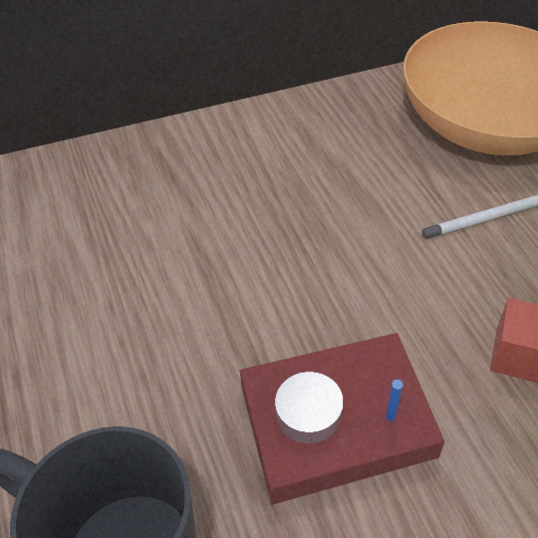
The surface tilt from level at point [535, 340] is 0 degrees.
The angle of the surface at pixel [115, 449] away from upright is 3 degrees.
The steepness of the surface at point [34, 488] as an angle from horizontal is 87 degrees.
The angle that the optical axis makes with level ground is 50 degrees.
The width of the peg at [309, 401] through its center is 3 cm.
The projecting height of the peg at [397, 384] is 3 cm.
